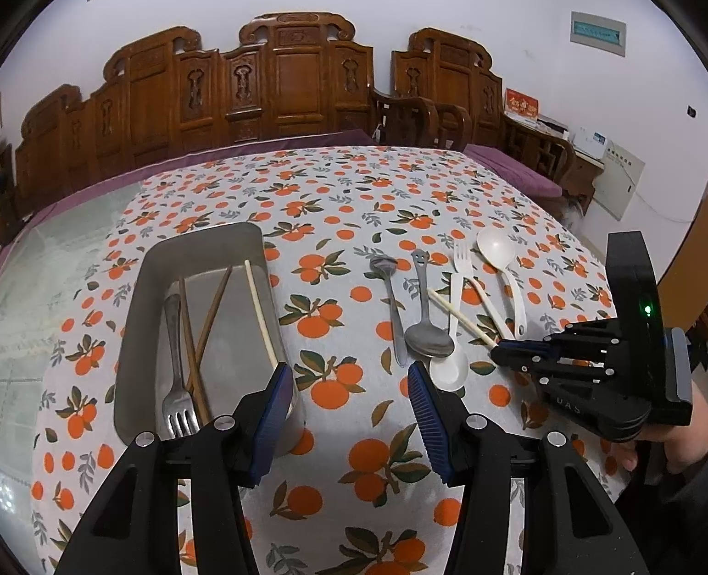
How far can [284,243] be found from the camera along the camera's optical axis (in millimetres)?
325

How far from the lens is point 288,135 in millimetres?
1100

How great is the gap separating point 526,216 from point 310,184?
404 mm

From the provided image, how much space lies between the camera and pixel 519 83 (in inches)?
46.09

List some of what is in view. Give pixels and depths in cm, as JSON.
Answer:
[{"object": "metal tray", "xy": [137, 316], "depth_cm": 17.9}]

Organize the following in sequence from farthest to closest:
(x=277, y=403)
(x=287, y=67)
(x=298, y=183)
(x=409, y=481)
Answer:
(x=287, y=67), (x=298, y=183), (x=409, y=481), (x=277, y=403)

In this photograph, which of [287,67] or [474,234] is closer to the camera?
[474,234]

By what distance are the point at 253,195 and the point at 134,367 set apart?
0.335m

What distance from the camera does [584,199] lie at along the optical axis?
127.2 cm

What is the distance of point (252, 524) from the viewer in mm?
120

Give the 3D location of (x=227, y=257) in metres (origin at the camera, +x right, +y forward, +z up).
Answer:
(-0.134, 0.277, 0.032)

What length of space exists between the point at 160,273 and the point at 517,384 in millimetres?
358

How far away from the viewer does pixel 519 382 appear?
20.8 cm

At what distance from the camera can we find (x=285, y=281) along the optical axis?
0.279 m

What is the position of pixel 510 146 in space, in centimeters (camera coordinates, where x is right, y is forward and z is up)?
(88.2, 126.7, 80.6)

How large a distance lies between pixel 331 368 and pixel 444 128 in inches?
39.38

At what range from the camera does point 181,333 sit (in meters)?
0.219

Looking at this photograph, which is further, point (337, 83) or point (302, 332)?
point (337, 83)
